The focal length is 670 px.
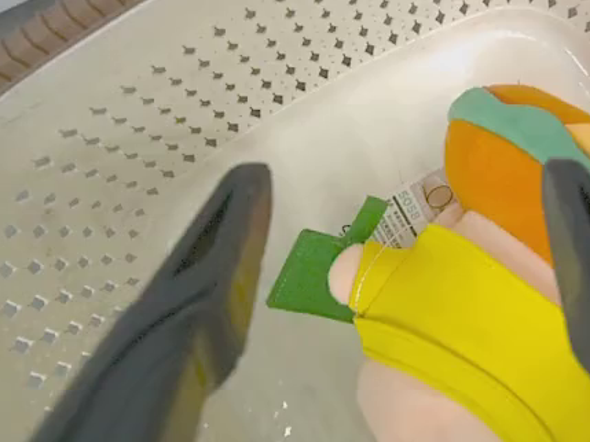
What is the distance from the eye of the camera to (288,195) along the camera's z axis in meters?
0.330

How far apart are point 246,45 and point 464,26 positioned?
0.109m

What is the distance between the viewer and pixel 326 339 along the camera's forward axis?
0.321m

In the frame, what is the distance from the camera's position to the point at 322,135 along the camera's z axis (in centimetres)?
33.3

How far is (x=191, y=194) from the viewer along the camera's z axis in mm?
349

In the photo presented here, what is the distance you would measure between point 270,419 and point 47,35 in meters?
0.189

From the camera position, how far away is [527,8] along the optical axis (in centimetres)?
30.2

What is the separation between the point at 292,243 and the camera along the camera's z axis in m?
0.327

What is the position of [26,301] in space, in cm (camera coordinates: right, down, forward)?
(-10.0, 3.0, 28.3)

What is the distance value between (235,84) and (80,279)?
0.105 m

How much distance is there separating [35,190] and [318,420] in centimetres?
15.5

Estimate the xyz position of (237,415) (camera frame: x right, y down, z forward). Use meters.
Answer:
(-0.025, 0.089, 0.325)

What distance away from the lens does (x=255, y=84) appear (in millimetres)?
308

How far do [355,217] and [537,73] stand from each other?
0.366 ft

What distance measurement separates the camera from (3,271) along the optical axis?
0.904 feet

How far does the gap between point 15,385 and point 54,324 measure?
31 mm

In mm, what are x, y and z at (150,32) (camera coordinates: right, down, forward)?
(-50, -67, 250)

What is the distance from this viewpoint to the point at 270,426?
0.323 m
